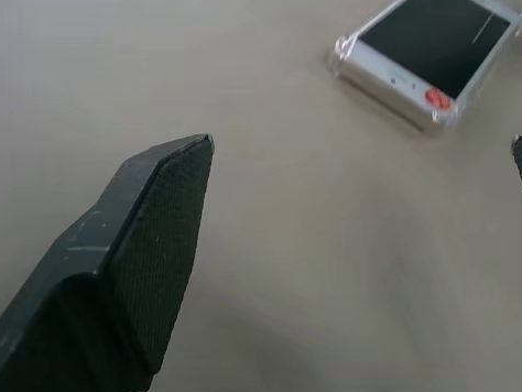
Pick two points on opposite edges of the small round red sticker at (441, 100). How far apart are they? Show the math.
Physical span ≈ 1.1 cm
Endpoints: (425, 93), (450, 105)
Span in pixels = √((450 - 425)² + (105 - 93)²) = 28 px
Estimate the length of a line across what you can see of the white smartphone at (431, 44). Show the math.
Physical span ≈ 5.7 cm
Endpoints: (381, 13), (484, 78)
Span in pixels = √((484 - 381)² + (78 - 13)²) = 122 px
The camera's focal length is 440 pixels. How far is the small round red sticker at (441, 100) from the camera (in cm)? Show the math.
Distance = focal length × physical span / span in pixels = 440 × 1.1 / 28 = 17.3 cm
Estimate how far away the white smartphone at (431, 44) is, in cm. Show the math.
Distance = focal length × physical span / span in pixels = 440 × 5.7 / 122 = 20.6 cm
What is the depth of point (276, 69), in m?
0.175
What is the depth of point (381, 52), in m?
0.189
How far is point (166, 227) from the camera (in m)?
0.073
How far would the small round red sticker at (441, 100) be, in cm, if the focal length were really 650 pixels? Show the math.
Distance = focal length × physical span / span in pixels = 650 × 1.1 / 28 = 25.5 cm
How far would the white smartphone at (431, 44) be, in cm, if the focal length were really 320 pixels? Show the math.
Distance = focal length × physical span / span in pixels = 320 × 5.7 / 122 = 15.0 cm
